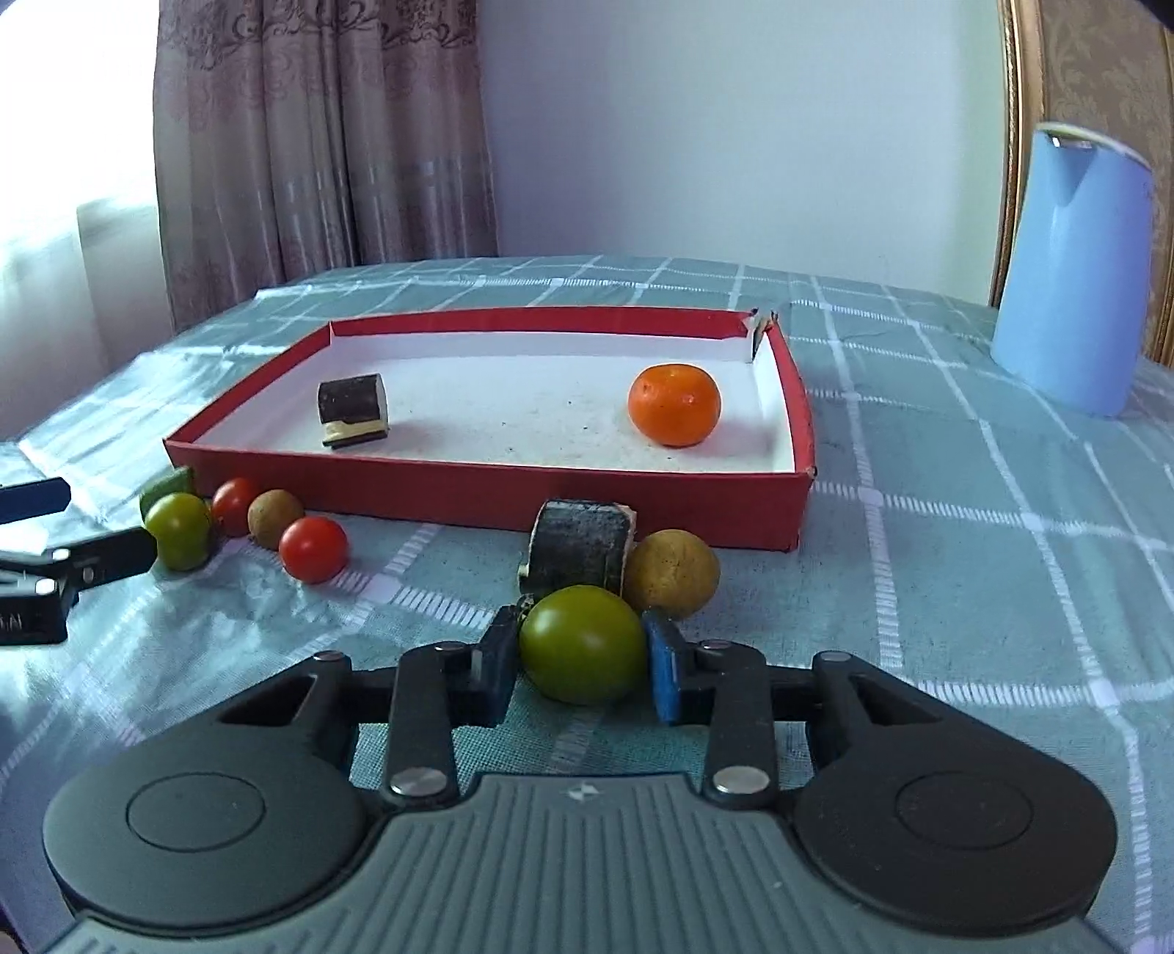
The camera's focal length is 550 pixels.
Do you think the orange at (674, 402) is too wide for the gripper fingers if they open to 30 mm?
Answer: Yes
The green tomato at (580, 641) doesn't move, so does the orange at (674, 402) have to travel farther from the camera or closer to the camera to get to it?
Answer: Closer
If the green tomato at (580, 641) marks the destination, how far should the red tray at (507, 405) travel left/right, up/down and forward/back as the camera sees it? Answer in millimetres.
Answer: Right by 42 mm; down by 82 mm; back by 187 mm
In the frame, which way do you look from the orange at (674, 402) to find the green tomato at (580, 641): down or up?
Answer: Down
